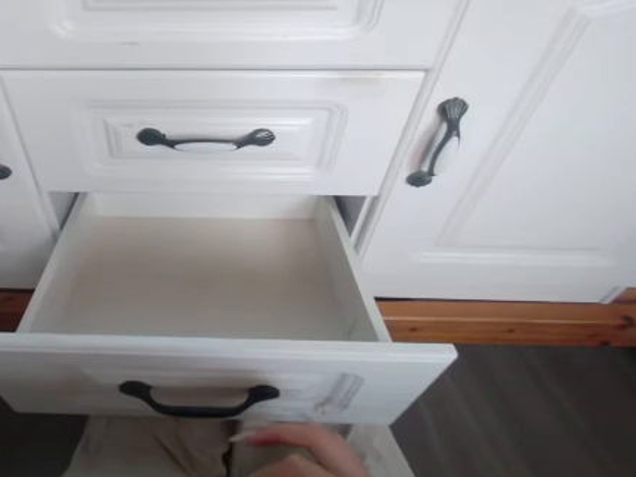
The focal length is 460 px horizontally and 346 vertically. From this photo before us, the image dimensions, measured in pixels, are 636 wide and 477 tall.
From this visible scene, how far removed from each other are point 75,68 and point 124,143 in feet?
0.376

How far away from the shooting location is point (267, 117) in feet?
1.438

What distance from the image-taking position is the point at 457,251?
0.690m

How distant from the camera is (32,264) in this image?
2.003 ft

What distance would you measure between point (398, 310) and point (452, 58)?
526 mm

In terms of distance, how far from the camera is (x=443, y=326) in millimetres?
840

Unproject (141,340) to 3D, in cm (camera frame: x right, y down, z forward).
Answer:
(-14.0, 10.8, 37.3)

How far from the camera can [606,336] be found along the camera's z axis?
94.5 centimetres

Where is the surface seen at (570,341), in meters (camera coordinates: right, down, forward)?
(0.386, 0.202, 0.955)

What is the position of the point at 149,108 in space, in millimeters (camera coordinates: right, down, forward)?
(-157, -162, 396)

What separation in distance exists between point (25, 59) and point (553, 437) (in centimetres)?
140.9

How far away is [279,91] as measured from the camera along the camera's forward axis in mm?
409

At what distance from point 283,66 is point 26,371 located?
0.428m

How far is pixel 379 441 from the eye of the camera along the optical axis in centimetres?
61.5

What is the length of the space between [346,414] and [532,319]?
450 mm

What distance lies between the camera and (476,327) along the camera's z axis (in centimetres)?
85.7

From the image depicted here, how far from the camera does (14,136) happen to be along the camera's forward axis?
15.67 inches
